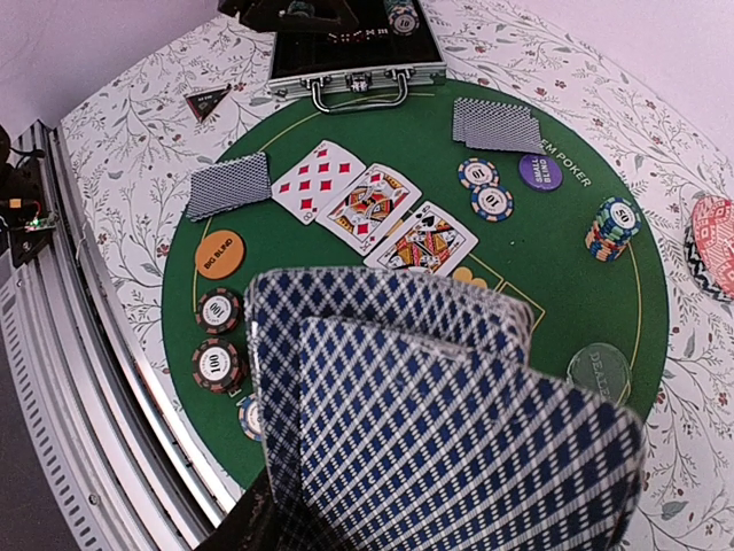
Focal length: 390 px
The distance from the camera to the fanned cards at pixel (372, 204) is 348 mm.
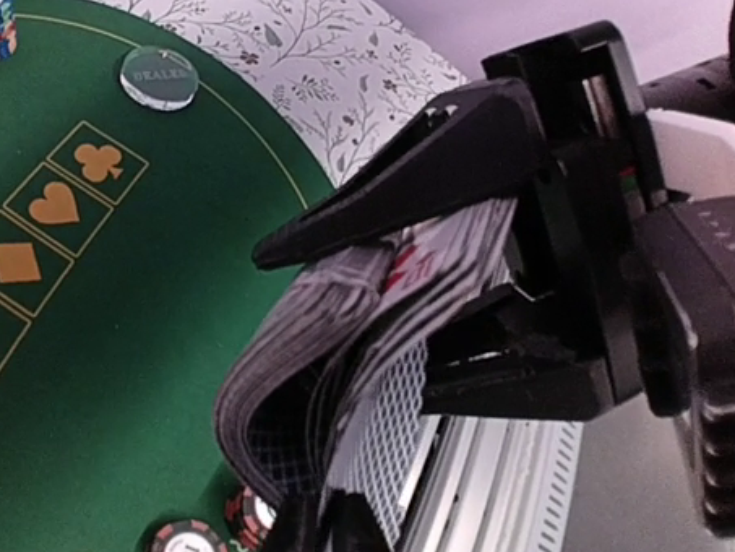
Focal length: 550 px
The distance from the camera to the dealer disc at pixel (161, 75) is 368 mm.
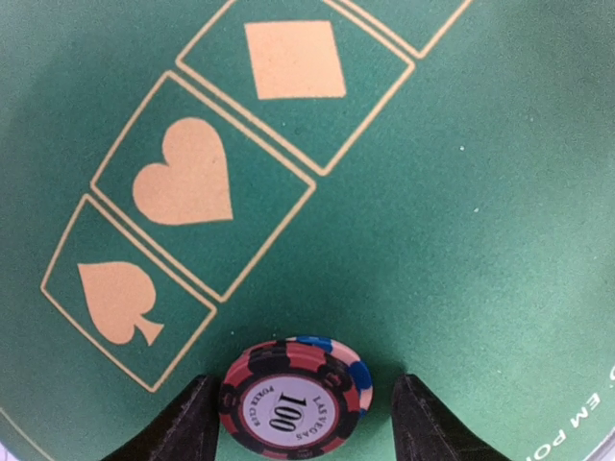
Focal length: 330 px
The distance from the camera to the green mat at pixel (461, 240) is 89 mm.
